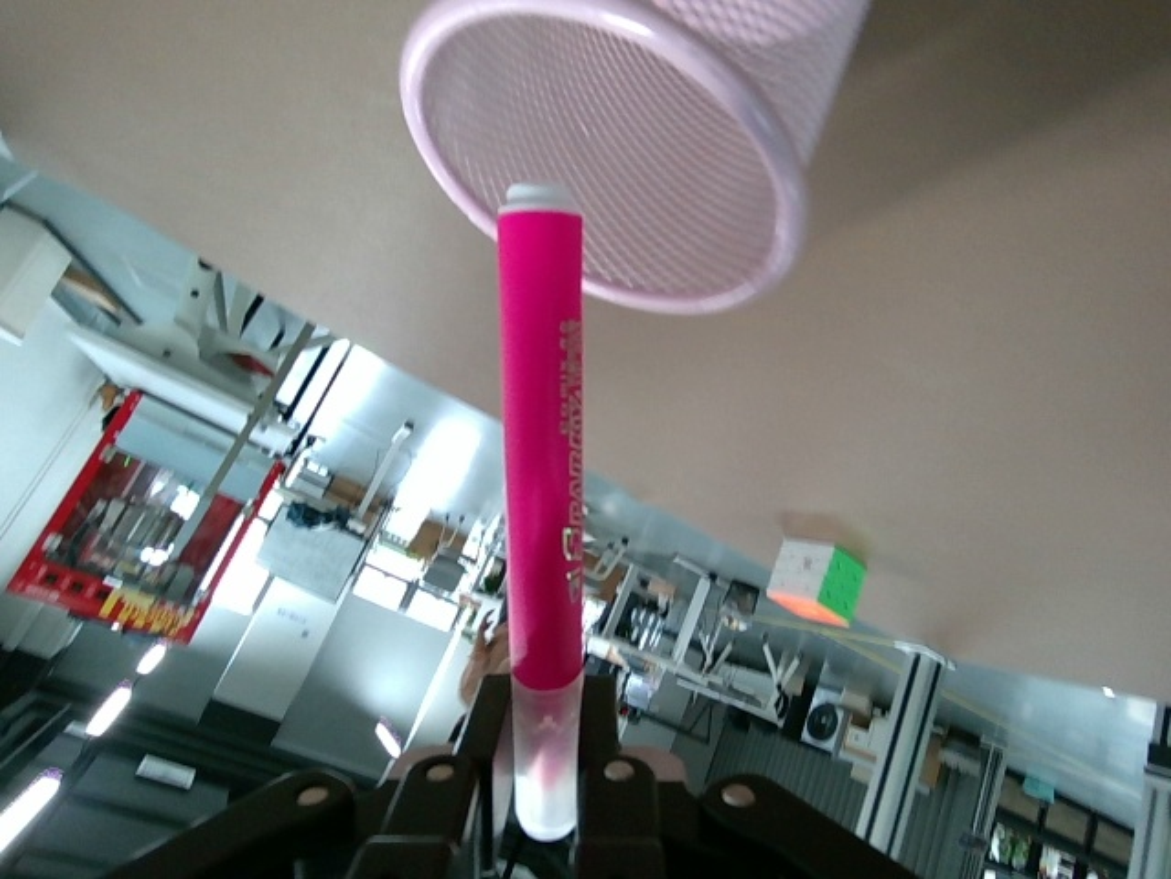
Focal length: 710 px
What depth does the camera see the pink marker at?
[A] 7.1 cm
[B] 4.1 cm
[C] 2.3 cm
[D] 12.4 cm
[D]
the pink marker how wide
1.4 cm
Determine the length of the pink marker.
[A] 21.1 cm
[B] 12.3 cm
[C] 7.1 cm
[B]
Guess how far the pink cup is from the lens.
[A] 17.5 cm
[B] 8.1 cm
[A]
